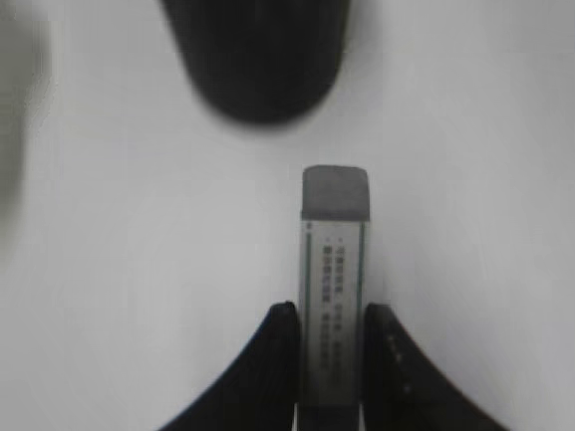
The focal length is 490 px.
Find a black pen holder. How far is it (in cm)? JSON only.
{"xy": [254, 49], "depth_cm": 17.2}
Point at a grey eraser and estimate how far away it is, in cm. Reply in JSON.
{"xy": [336, 259], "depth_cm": 10.6}
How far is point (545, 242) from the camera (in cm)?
21.8
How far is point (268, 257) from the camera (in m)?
0.211
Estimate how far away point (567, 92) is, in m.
0.231
